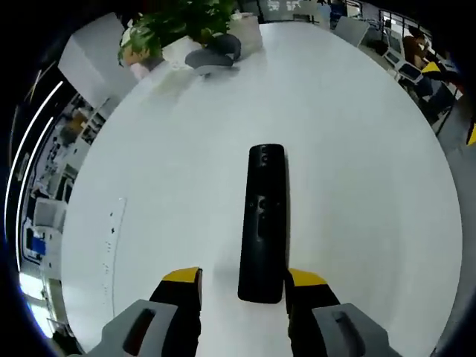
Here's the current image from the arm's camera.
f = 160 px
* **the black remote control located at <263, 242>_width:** 1.5in
